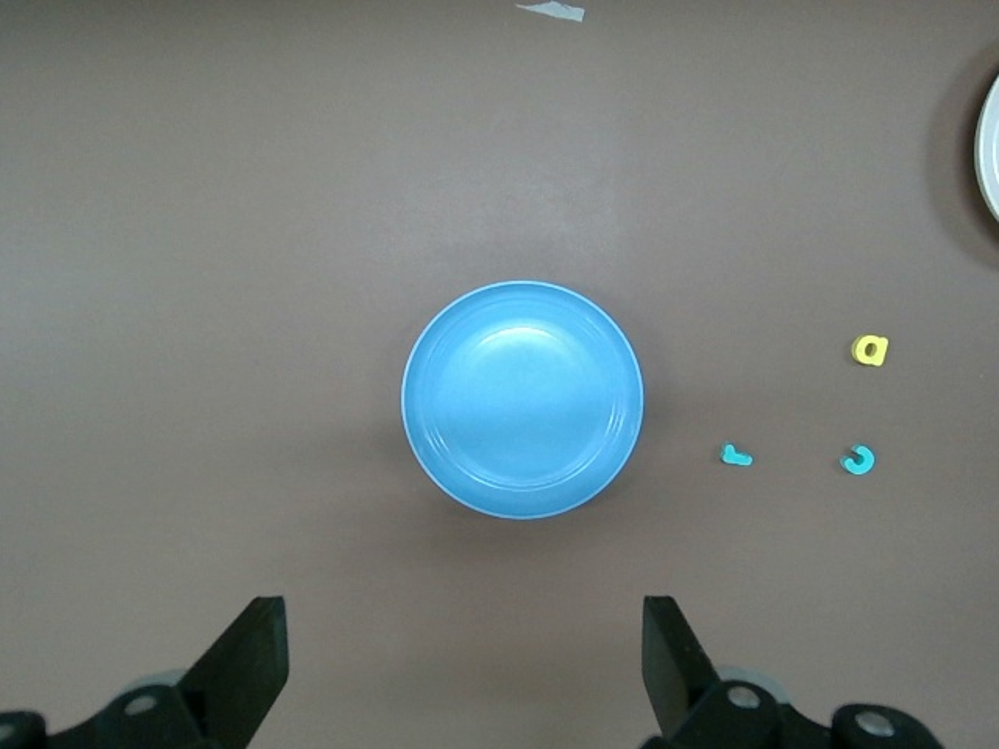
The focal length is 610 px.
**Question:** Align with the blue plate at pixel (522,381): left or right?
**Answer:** right

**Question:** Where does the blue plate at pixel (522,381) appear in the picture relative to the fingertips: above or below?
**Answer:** above

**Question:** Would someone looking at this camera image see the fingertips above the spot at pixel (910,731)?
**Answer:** yes

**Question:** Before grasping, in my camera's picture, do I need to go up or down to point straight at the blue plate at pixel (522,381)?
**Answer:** up

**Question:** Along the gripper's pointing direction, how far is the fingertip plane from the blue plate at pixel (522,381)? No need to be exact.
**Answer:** 35 cm

